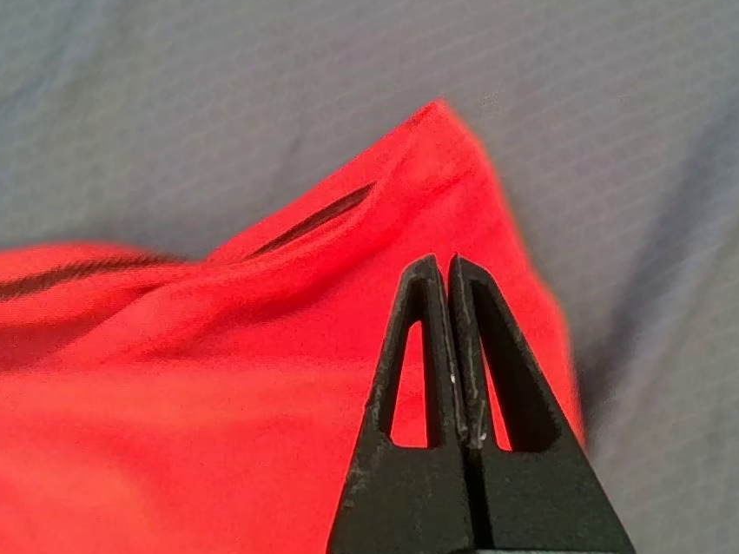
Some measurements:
Operator: Is it the case that the garment at (100, 401) lies farther from the camera than the spot at pixel (155, 256)? Answer yes or no.
Robot: no
Operator: From this vantage point, how far off is the spot at pixel (607, 84) in millimetres? Digits only.
Robot: 209
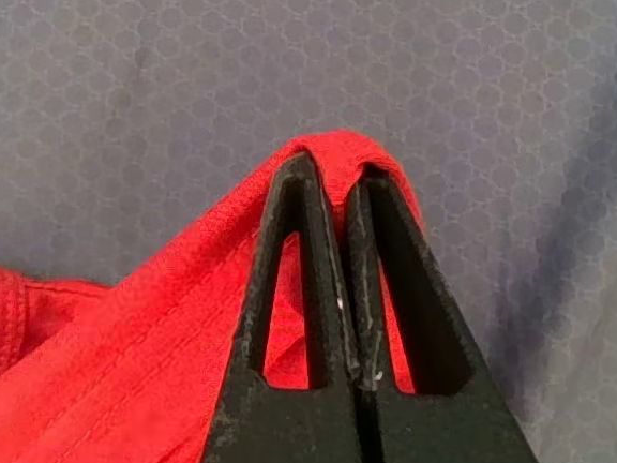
Operator: From this vantage point, how far off is the spot at pixel (588, 430) in millimetres? Digits only.
Robot: 205
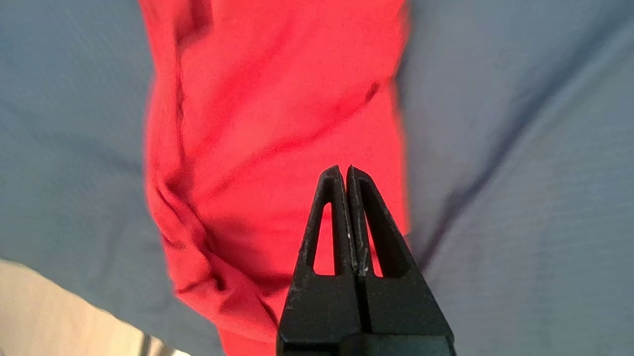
Operator: From this vantage point, how far off is the red cloth at (277, 124) in millimetres? Digits only.
Robot: 190
